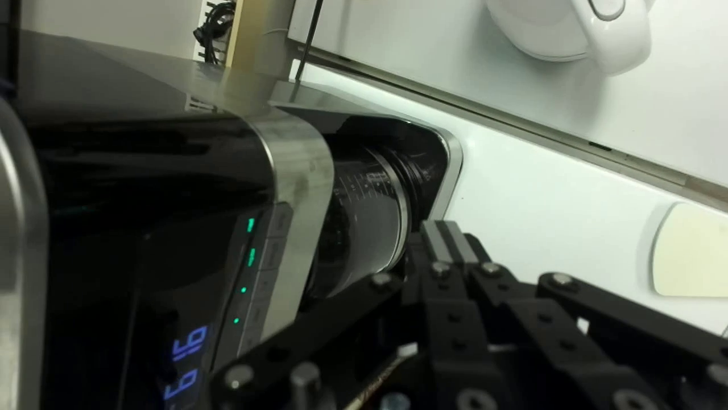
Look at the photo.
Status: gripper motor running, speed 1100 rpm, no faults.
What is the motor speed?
1100 rpm
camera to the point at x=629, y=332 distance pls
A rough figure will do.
10 cm
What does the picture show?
A black robotic gripper is reaching toward a black and silver coffee maker on a white surface, with a white object nearby.
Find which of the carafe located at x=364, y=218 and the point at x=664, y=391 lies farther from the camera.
the carafe located at x=364, y=218
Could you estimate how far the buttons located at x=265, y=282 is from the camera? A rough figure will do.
19 cm
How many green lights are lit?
Four
